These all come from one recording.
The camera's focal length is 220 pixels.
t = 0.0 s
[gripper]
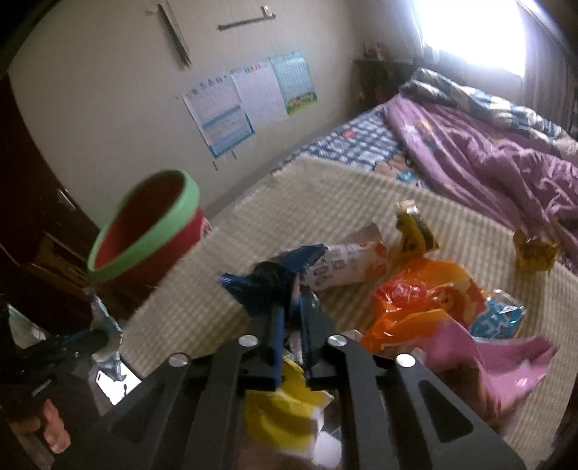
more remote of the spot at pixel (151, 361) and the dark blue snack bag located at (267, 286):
spot at pixel (151, 361)
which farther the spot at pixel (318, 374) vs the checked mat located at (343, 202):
checked mat located at (343, 202)
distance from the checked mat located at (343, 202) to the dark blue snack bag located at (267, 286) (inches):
6.9
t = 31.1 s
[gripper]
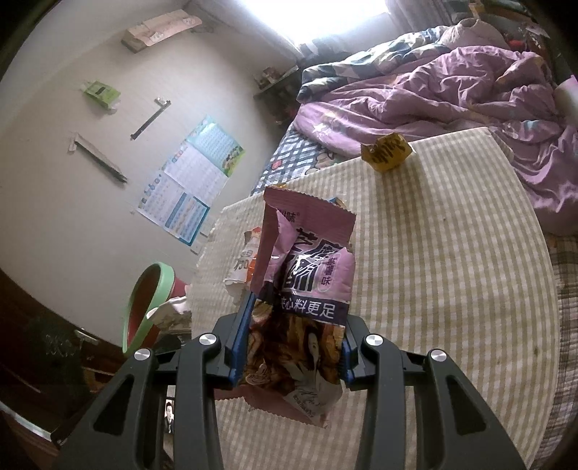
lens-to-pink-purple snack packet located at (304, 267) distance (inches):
3.9
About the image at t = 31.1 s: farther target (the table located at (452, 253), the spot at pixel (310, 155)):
spot at pixel (310, 155)
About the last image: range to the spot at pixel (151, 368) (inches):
2.3
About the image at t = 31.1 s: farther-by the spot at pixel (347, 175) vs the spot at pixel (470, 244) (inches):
5.8
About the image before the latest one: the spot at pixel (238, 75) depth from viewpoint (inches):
48.6
